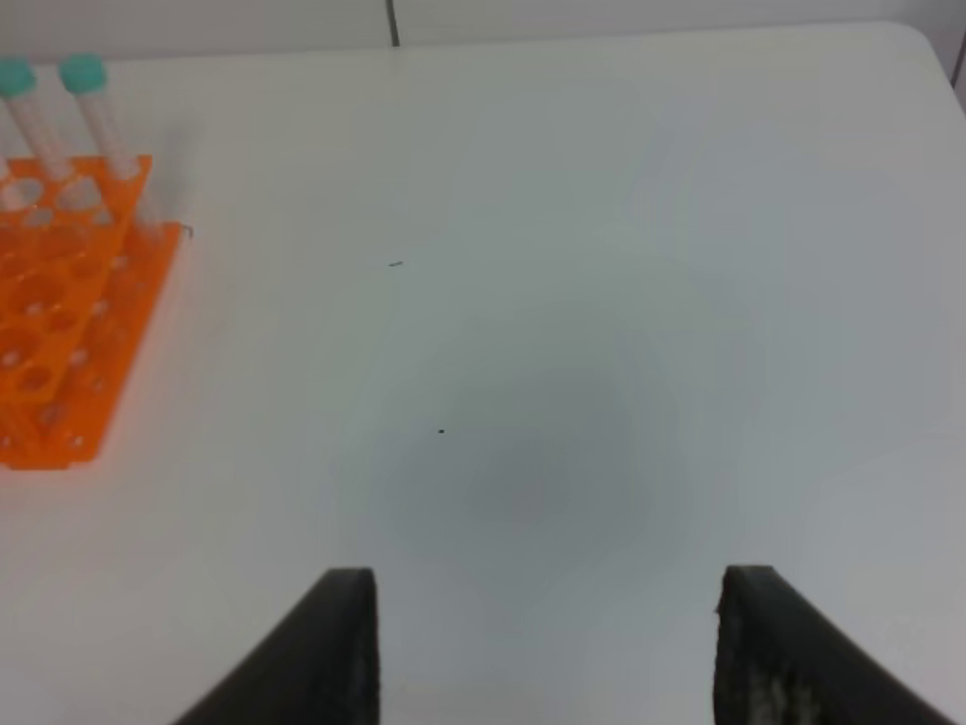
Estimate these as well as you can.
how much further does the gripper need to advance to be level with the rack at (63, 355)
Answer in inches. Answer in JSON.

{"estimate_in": 12.4}

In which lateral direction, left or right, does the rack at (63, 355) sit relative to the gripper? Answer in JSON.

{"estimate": "left"}

